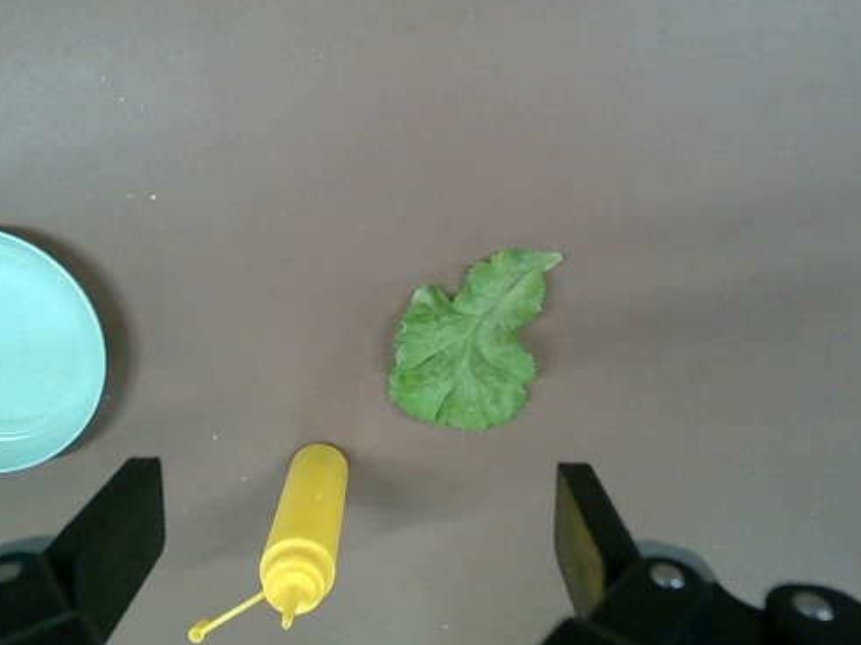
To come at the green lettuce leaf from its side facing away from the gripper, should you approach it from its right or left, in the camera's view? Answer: Right.
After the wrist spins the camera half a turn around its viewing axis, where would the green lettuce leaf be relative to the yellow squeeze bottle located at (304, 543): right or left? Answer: Left.
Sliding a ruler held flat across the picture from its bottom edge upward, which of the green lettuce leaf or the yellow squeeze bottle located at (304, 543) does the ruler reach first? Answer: The yellow squeeze bottle.
